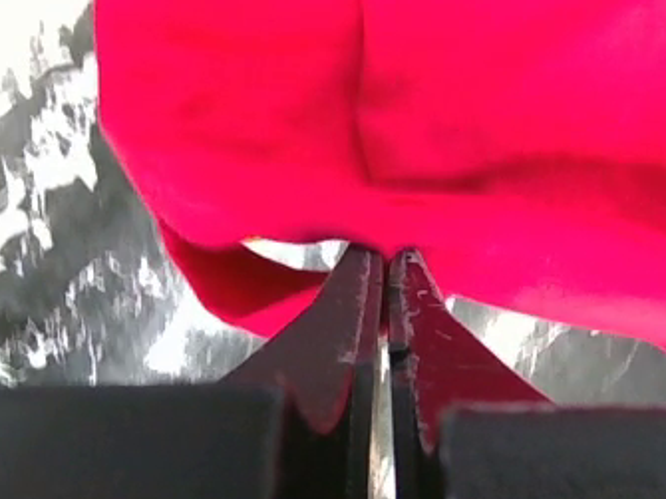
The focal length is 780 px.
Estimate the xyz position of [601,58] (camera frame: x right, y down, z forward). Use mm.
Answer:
(95, -68, 264)

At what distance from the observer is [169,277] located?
10.97 inches

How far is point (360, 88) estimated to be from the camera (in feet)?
0.84

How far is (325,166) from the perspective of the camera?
24.5 centimetres

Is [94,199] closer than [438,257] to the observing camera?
No

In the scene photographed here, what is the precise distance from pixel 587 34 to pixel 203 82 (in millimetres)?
133

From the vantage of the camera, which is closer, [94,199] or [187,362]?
[94,199]

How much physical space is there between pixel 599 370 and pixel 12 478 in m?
0.31

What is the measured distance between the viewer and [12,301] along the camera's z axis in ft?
0.89

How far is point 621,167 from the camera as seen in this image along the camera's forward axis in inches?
10.88

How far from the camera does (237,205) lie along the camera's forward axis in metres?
0.23

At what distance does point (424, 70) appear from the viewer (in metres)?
0.26

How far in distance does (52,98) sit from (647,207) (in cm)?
21.0

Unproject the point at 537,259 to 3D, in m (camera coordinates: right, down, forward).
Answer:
(0.068, 0.003, 0.253)

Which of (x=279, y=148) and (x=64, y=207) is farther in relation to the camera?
(x=64, y=207)

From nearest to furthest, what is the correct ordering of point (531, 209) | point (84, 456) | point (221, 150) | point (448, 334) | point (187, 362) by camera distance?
point (84, 456)
point (448, 334)
point (221, 150)
point (531, 209)
point (187, 362)

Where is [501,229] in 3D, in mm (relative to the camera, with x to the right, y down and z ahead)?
(55, -7, 250)

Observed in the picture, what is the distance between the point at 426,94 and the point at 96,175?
4.48 inches

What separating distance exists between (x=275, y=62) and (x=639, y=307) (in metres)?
0.15

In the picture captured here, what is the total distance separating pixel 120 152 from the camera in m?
0.23

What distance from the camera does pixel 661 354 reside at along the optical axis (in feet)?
1.06

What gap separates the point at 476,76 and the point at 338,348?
184mm

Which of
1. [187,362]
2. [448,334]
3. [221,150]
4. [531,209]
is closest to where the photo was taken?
[448,334]
